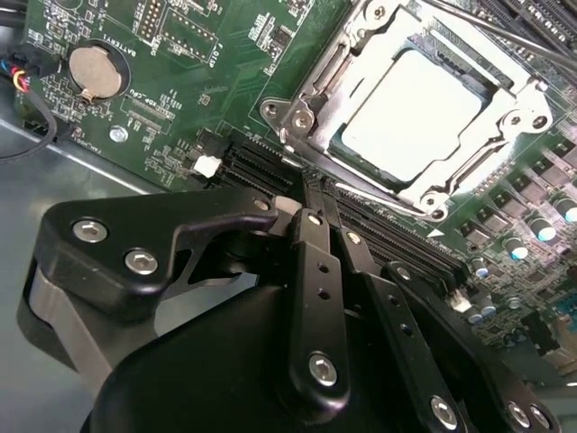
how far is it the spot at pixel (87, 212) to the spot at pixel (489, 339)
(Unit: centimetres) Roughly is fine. 24
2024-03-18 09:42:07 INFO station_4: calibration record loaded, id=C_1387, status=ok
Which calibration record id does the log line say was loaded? C_1387
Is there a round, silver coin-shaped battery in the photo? Yes, there is a round silver battery near the upper left.
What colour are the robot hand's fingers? The robot hand's fingers are black.
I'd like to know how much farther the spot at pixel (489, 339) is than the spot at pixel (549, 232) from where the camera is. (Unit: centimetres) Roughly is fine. 6
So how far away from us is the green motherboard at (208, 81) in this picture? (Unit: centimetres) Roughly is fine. 14
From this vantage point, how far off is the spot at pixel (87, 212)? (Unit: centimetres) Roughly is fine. 7
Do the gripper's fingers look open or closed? Mostly closed
